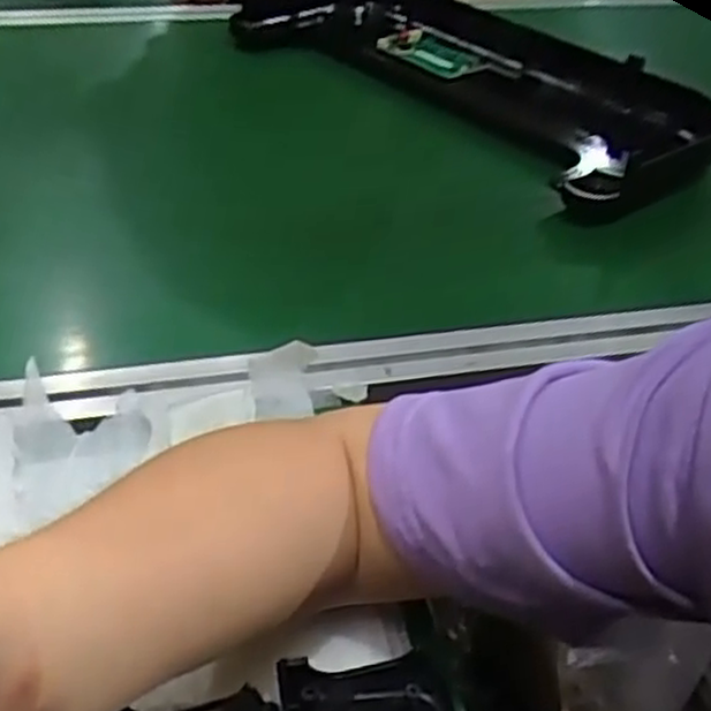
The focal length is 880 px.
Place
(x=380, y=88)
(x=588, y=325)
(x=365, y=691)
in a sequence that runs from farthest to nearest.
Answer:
(x=380, y=88) → (x=588, y=325) → (x=365, y=691)

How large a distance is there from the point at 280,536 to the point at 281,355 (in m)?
0.203

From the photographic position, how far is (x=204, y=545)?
0.258 m

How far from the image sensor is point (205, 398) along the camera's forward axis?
1.566ft

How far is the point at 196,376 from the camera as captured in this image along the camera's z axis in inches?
19.83

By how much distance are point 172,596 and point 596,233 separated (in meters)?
0.498

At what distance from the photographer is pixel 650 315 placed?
560 mm

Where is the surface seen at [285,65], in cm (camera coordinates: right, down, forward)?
(-7.1, -29.2, 88.7)

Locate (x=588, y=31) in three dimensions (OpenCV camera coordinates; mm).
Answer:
(266, -370, 1020)

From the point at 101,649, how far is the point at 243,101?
78.0cm

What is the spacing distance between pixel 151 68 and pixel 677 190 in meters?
0.517

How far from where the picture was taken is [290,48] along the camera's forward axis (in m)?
0.895

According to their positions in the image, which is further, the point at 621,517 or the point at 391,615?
the point at 391,615

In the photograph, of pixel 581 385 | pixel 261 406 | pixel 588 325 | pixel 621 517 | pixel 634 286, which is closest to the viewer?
pixel 621 517

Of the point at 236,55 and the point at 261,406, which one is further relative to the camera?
the point at 236,55

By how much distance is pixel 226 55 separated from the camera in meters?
0.881

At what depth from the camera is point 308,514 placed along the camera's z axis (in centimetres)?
31.4

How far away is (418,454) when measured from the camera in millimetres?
316

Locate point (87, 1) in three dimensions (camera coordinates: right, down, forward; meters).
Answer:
(-0.292, -0.385, 0.957)

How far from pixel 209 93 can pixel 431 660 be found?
2.268ft

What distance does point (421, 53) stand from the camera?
858mm

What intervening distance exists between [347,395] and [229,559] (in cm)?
23.2

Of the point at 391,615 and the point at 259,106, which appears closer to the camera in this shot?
the point at 391,615
